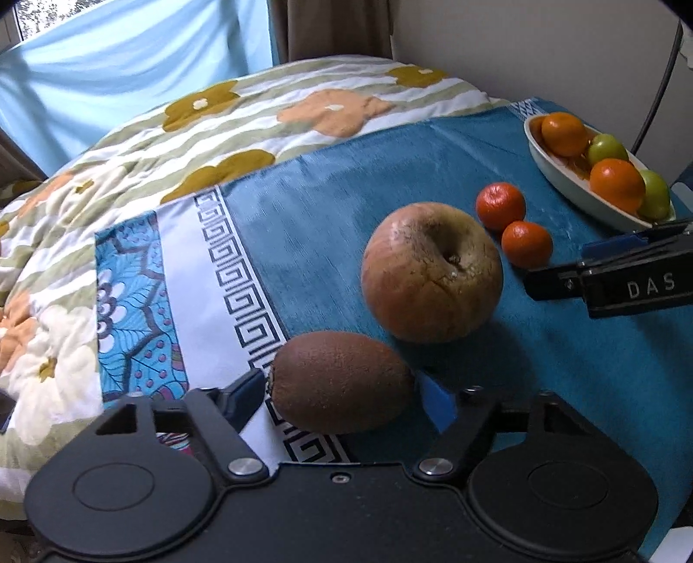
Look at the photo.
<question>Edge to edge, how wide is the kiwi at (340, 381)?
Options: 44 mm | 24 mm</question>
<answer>44 mm</answer>
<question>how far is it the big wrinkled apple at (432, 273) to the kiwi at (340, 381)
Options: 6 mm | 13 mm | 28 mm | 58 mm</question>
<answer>58 mm</answer>
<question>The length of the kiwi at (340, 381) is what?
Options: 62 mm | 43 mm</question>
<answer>62 mm</answer>
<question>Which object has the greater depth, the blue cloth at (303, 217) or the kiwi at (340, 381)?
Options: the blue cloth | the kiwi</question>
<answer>the blue cloth</answer>
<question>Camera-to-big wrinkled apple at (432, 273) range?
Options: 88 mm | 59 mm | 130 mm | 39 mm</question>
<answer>130 mm</answer>
